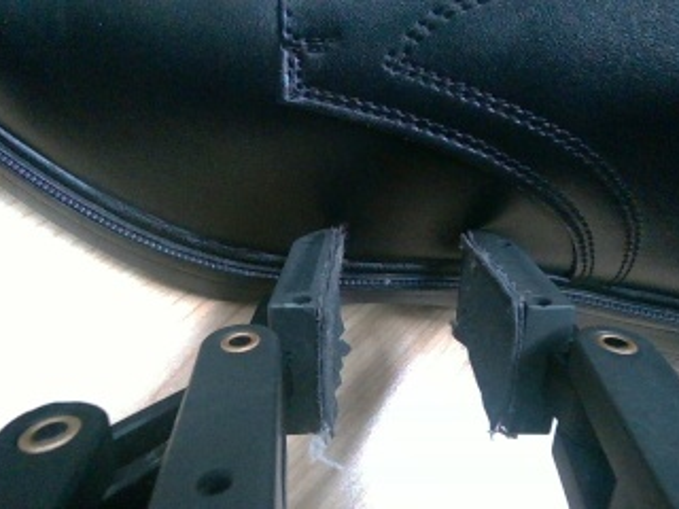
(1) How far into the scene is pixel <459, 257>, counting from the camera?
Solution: Maybe 112 millimeters.
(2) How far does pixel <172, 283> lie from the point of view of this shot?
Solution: The depth is 117 millimeters.
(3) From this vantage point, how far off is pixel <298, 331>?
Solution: Looks like 76 millimeters.
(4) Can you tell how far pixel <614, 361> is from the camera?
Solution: 66 millimeters.
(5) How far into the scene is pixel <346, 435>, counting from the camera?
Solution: 124 millimeters from the camera.
